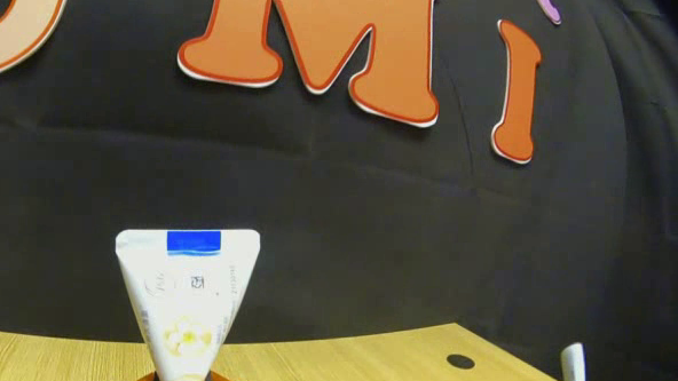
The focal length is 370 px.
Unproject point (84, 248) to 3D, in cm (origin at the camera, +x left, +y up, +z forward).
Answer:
(29.2, -7.5, 34.4)

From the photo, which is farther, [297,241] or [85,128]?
[297,241]

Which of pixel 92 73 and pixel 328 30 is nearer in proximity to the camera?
pixel 92 73

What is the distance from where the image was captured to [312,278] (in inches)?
20.01

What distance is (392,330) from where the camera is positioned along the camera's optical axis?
627 mm

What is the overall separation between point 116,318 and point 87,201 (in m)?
0.18

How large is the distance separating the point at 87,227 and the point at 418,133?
478mm

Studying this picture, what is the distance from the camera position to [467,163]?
2.000 feet

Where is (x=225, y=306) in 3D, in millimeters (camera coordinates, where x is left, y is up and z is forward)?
(35, -42, 107)

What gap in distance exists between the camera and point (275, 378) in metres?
0.44

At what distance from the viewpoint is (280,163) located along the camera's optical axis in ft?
1.47

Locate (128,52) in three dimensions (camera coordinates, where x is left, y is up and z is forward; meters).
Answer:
(0.214, 0.187, 0.336)

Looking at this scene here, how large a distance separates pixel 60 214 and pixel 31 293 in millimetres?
133

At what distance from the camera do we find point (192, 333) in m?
0.10

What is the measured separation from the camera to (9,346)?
28.8cm

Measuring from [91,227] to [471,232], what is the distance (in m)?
0.61

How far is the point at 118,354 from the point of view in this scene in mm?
374

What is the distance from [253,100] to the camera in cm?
41.7

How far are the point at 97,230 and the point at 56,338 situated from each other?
0.21 m

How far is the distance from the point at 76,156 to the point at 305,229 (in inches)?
12.00
